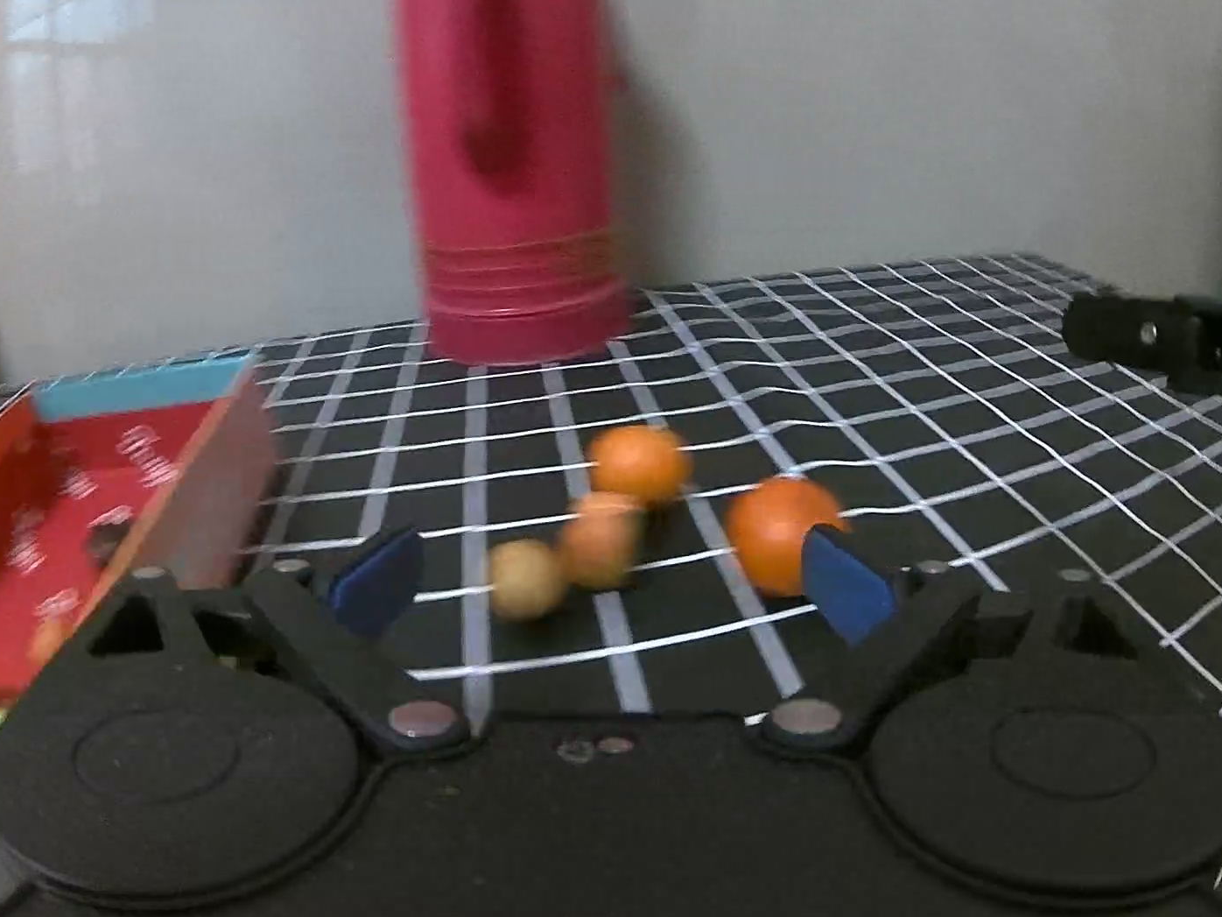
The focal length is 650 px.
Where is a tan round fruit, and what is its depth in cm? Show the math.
Location: (528, 579)
Opposite edges: (491, 581), (565, 578)
Size in the image = √((565 − 491)² + (581 − 578)²) = 74 px
True size ≈ 2.5 cm
Distance from the camera = focal length × true size / size in the image = 650 × 2.5 / 74 = 22.0 cm
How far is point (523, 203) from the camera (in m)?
0.38
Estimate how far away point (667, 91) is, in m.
0.52
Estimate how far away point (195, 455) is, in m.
0.21
